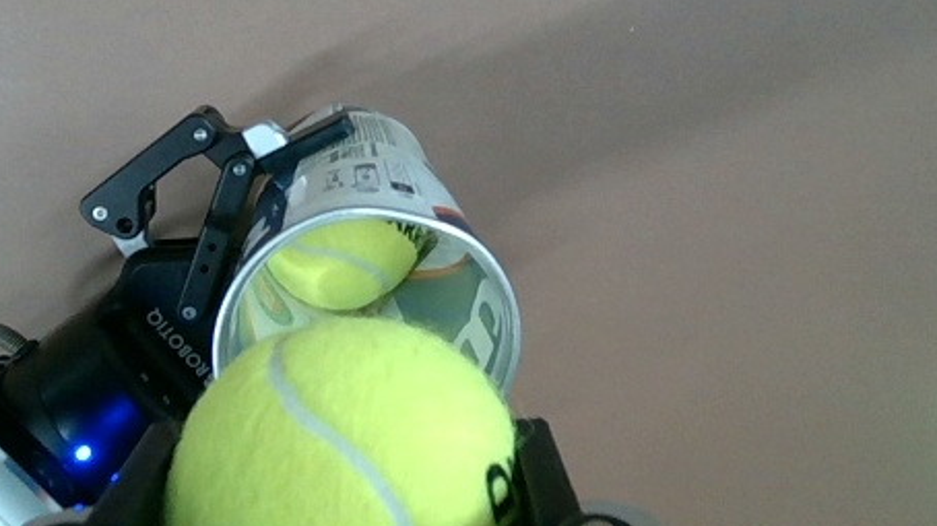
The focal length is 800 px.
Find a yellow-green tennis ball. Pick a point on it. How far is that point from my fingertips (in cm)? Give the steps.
Where the fingertips would meet: pixel (348, 452), depth ≈ 16.4 cm
Yellow-green tennis ball: pixel (341, 479), depth ≈ 11.9 cm
Ahead = object depth - fingertip depth = 11.9 - 16.4 = -4.5 cm
Right of the fingertips ≈ 0.2 cm
Down from the fingertips ≈ -1.2 cm
Straight-line distance = √(ahead² + right² + down²) = √((-4.5)² + 0.2² + (-1.2)²) = 4.7 cm
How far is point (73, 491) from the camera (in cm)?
23.6
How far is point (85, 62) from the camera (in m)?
0.37
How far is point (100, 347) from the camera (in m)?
0.25
